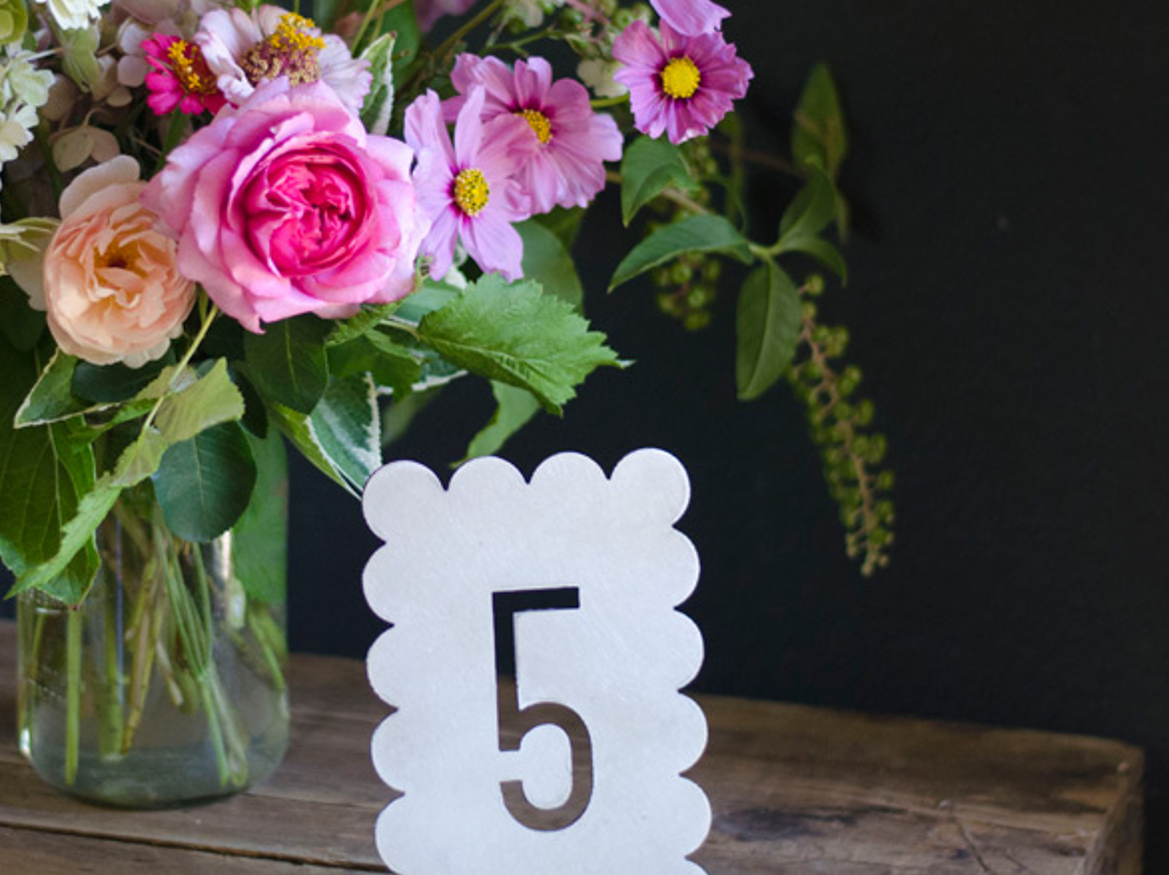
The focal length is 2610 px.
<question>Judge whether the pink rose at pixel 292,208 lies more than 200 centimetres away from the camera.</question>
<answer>no</answer>
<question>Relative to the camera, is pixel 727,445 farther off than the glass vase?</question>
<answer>yes</answer>
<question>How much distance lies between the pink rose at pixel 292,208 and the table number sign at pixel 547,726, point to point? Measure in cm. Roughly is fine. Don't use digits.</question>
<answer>twenty centimetres</answer>
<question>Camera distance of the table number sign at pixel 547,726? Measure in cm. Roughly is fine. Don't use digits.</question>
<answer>eighty-three centimetres</answer>
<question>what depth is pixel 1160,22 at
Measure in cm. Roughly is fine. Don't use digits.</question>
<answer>ninety-five centimetres</answer>
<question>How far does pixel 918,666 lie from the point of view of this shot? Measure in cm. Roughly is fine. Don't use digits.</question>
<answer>one hundred four centimetres</answer>
